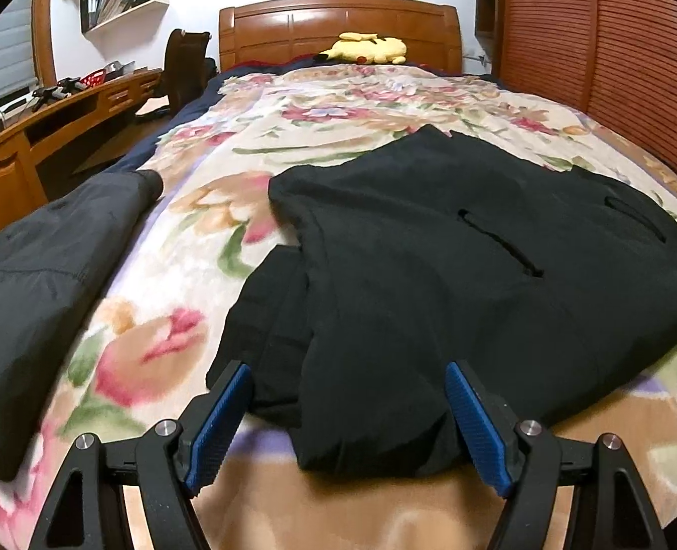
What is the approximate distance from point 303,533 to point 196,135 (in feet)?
2.148

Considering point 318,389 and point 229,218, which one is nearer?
point 318,389

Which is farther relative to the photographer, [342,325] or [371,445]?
[342,325]

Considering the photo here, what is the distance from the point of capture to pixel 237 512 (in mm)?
85

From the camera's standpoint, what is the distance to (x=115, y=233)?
21.3cm

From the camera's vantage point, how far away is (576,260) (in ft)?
0.531

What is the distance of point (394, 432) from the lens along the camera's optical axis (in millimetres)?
97

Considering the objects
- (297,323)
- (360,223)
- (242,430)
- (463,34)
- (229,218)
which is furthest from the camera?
(463,34)

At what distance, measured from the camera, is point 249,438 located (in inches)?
4.32

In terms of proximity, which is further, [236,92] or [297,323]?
[236,92]

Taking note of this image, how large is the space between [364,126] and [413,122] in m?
0.105

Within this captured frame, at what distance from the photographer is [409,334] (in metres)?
0.125

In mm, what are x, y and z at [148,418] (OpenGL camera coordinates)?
(-91, -67, -116)

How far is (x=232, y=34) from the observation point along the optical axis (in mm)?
1228

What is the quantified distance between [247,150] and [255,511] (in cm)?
42.7

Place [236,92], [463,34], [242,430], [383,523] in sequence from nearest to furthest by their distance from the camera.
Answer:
[383,523] < [242,430] < [236,92] < [463,34]

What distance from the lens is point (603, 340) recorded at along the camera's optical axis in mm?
112

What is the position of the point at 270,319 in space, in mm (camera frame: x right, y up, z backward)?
(-30, -20, -134)

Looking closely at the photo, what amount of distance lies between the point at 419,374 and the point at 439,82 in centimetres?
134.0

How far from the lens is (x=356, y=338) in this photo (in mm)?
118

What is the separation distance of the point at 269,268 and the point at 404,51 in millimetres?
1589

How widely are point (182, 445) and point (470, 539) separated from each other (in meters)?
0.104

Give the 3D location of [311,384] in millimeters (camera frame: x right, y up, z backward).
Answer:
(-10, -39, -107)
